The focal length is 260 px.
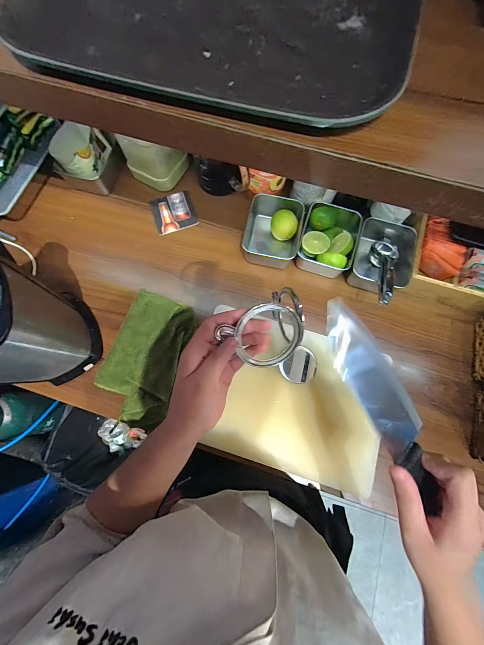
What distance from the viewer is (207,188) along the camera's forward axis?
1.846 feet

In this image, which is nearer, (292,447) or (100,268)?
(292,447)

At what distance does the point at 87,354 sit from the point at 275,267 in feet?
1.300

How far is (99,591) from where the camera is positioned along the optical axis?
0.178m

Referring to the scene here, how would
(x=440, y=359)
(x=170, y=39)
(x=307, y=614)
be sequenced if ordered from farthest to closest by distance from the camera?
1. (x=440, y=359)
2. (x=170, y=39)
3. (x=307, y=614)

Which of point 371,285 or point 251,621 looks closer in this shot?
point 251,621

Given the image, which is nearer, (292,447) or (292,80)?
(292,80)

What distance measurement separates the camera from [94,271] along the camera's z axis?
0.551m

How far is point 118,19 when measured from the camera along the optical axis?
237 mm

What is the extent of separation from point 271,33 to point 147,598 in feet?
1.473

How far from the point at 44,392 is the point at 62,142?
1.659ft

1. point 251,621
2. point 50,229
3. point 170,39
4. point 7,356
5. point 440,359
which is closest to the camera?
point 251,621

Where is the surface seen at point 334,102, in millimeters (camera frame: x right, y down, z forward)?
(75, -179, 214)

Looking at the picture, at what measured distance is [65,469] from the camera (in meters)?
0.814

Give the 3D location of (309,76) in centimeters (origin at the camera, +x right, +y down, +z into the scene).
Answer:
(5.6, -20.4, 21.8)

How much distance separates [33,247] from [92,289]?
0.173 meters

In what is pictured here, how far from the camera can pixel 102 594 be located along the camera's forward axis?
0.579ft

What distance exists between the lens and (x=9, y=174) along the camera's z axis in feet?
1.761

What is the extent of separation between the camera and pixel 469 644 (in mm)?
218

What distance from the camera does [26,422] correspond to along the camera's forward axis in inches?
30.64

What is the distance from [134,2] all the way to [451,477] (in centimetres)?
50.4

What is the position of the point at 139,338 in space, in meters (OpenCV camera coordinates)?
(-0.191, 0.030, 0.489)

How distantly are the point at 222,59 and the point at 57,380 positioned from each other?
0.524m
